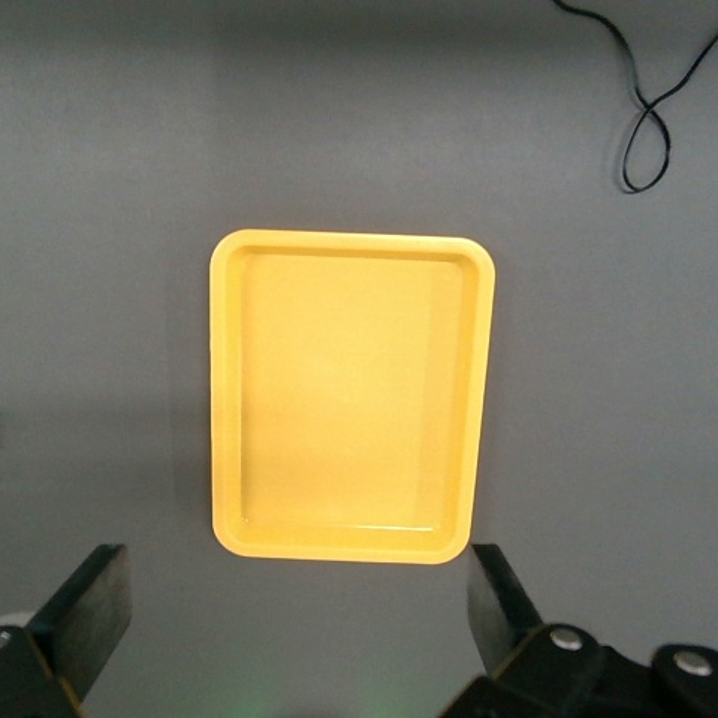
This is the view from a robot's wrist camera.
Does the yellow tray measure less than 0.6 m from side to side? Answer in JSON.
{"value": true}
